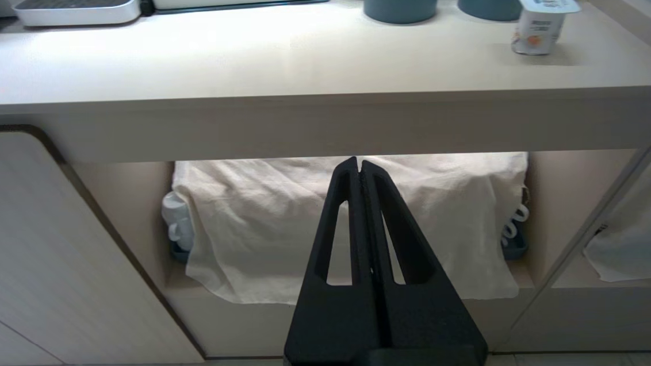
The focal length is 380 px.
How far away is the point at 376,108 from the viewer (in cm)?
45.5

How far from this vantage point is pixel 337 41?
54.4cm

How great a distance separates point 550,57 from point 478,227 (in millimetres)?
368

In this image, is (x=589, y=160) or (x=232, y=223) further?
(x=232, y=223)

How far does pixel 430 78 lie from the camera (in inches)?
18.14

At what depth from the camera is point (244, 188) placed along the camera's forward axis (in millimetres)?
785

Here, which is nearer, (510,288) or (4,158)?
(4,158)

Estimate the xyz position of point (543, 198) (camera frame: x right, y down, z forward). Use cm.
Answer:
(44.3, 3.1, 75.4)

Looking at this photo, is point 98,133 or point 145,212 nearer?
point 98,133

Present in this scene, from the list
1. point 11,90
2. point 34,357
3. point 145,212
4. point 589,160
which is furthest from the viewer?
point 34,357

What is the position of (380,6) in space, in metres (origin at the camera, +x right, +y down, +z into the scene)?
(0.085, -0.273, 0.578)

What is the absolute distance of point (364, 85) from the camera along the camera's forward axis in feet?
1.481

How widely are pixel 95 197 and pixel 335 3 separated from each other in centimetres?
51.2

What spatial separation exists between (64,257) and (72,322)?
30.8 centimetres

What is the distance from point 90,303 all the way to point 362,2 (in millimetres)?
829

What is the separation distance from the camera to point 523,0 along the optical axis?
18.55 inches

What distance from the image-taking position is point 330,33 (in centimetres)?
56.1

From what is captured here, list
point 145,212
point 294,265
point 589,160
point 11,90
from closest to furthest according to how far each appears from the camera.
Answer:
point 11,90 < point 589,160 < point 145,212 < point 294,265

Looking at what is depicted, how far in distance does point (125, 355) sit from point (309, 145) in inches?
36.63

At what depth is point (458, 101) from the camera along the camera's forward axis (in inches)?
17.66

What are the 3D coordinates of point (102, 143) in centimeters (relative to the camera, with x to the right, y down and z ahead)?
(-29.9, -5.3, 50.1)

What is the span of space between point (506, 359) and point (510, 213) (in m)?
0.560

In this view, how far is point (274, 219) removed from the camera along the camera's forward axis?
0.790m
